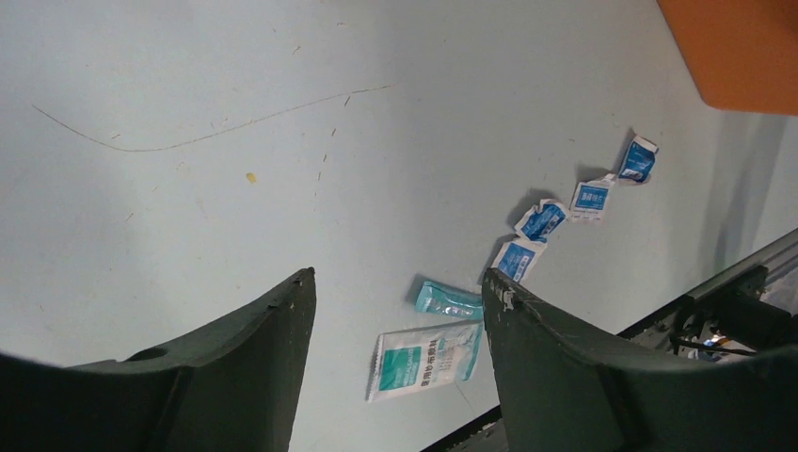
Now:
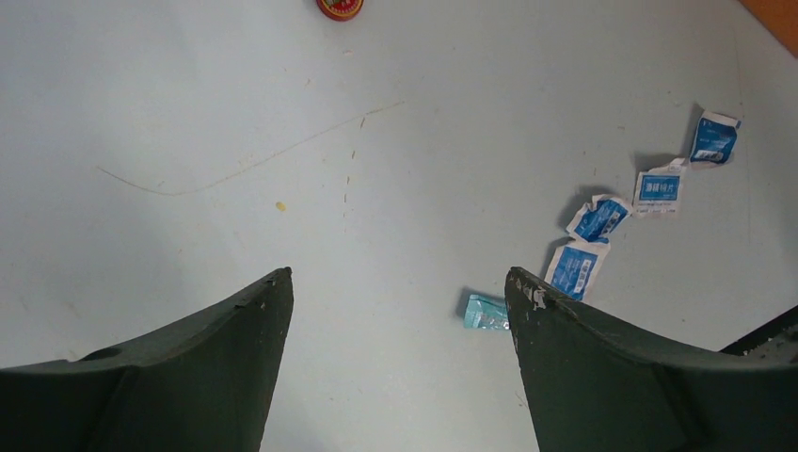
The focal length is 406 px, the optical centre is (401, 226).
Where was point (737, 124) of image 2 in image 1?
[656, 150]
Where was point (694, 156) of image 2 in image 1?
[621, 173]
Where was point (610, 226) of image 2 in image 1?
[549, 228]
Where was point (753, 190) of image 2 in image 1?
[657, 207]
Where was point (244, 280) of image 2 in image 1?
[201, 252]
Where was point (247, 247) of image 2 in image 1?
[210, 217]
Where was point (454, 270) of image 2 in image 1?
[412, 257]
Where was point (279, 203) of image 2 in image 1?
[249, 174]
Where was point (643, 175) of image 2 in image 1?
[581, 185]
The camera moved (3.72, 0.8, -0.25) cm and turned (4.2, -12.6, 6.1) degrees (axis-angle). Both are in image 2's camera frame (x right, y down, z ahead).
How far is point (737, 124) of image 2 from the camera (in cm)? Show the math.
Same point in image 1: (656, 150)
Lens distortion: small
With the camera's turn undone = (656, 150) rotated by (-4.2, 12.6, -6.1) degrees = (787, 133)
Shift in x = 787 - 737 = 50 px
Pixels from centre = 787 - 401 = 386 px
Depth = (focal length * move right - pixels from centre * move ahead) / shift = (406 * 3.72 - 386 * (-0.25)) / 50 = (1510.32 - (-96.5)) / 50 = 1606.82 / 50 = 32.1 cm
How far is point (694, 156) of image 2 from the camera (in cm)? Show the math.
Same point in image 1: (621, 173)
Lens distortion: small
With the camera's turn undone = (621, 173) rotated by (-4.2, 12.6, -6.1) degrees = (744, 165)
Shift in x = 744 - 694 = 50 px
Pixels from centre = 744 - 401 = 343 px
Depth = (focal length * move right - pixels from centre * move ahead) / shift = (406 * 3.72 - 343 * (-0.25)) / 50 = (1510.32 - (-85.75)) / 50 = 1596.07 / 50 = 31.9 cm
